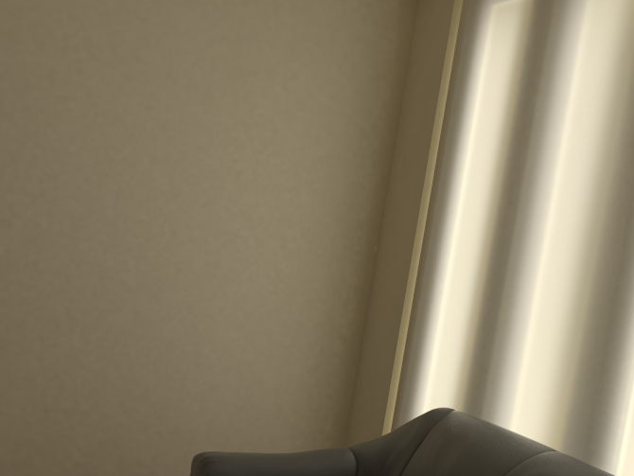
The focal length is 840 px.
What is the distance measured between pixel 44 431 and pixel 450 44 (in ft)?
7.85

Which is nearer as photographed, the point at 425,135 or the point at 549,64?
the point at 549,64

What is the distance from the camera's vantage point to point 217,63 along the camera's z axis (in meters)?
3.64

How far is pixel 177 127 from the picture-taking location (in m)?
3.60

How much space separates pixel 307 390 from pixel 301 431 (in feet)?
0.67

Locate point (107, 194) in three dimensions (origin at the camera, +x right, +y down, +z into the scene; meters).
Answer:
(-0.87, -0.18, 3.52)

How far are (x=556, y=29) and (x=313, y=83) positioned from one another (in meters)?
1.22

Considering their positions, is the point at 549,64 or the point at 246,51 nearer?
the point at 549,64

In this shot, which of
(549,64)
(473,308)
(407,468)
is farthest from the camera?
(473,308)

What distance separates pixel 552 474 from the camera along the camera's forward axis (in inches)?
86.6

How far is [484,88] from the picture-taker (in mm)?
3304

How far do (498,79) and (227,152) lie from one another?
1205 millimetres

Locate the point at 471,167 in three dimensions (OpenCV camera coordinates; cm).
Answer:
(61, -28, 332)

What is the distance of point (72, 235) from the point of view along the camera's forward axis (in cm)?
348

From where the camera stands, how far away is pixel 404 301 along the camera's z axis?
3.71 meters

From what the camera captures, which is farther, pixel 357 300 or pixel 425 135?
pixel 357 300

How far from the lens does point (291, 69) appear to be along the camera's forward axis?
3767 mm

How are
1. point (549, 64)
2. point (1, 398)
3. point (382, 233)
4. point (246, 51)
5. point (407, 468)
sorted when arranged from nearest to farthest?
point (407, 468) → point (549, 64) → point (1, 398) → point (246, 51) → point (382, 233)

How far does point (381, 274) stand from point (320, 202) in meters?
0.45

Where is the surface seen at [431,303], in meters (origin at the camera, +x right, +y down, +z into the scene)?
(0.47, 0.27, 3.46)

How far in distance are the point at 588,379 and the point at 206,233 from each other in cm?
180

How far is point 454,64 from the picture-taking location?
358 centimetres

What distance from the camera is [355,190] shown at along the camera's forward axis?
3.94 metres
